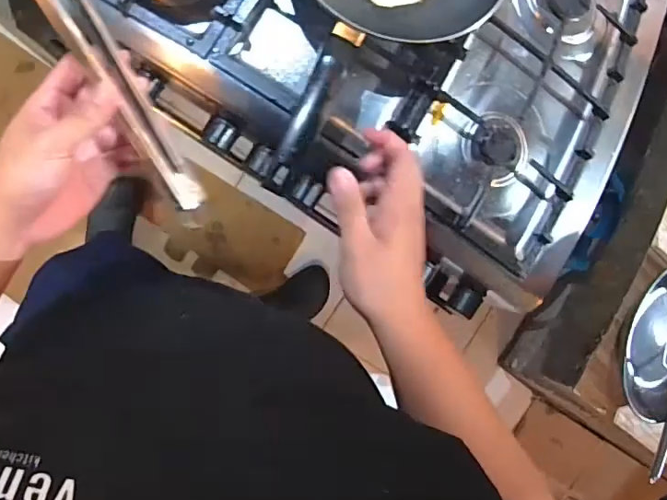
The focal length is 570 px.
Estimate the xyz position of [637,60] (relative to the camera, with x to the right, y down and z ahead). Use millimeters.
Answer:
(443, -228, 680)

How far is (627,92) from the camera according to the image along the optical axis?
686 mm

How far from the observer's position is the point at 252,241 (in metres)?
1.418

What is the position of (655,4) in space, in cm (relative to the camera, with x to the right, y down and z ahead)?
(49.8, -30.9, 67.5)

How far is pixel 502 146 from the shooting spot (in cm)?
65.5

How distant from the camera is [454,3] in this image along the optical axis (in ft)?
1.920

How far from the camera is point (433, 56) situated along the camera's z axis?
2.123 ft

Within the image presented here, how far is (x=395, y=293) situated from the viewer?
0.463 m

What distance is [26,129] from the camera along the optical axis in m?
0.355

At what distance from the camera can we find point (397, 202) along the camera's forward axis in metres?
0.478

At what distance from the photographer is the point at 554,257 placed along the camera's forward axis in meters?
0.697

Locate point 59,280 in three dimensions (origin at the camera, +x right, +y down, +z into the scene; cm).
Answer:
(-34.9, 4.6, 67.6)
